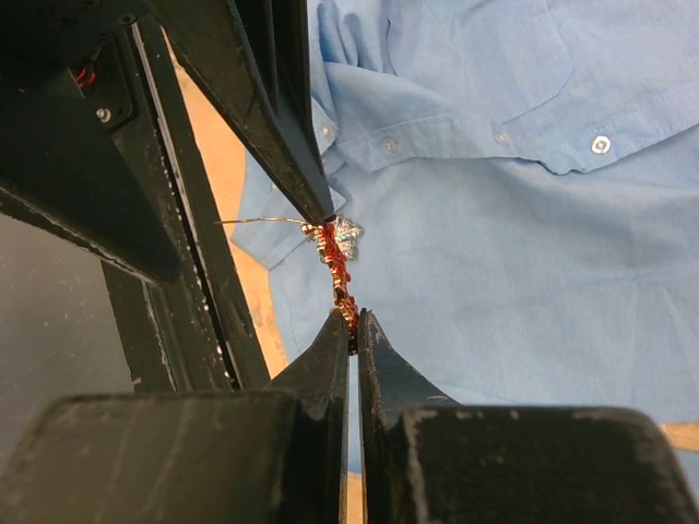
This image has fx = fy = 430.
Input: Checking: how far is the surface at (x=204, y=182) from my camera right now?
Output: About 41.2cm.
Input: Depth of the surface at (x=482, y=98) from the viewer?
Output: About 31.8cm.
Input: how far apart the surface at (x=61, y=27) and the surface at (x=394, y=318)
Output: About 27.0cm.
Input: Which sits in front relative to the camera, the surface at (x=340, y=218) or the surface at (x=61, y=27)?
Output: The surface at (x=61, y=27).
